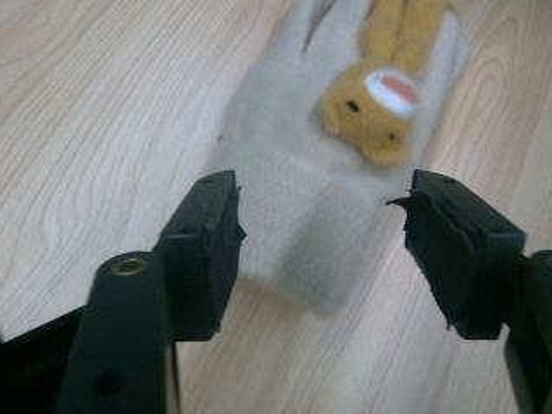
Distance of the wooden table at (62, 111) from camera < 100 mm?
No.
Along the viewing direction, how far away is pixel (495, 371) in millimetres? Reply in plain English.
170 mm from the camera.
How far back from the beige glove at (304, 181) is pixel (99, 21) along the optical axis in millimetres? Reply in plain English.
48 mm behind.
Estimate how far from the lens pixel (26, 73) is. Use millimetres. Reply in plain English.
Pixel (26, 73) sits about 203 mm away.
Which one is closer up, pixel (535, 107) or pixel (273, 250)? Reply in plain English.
Pixel (273, 250) is nearer.
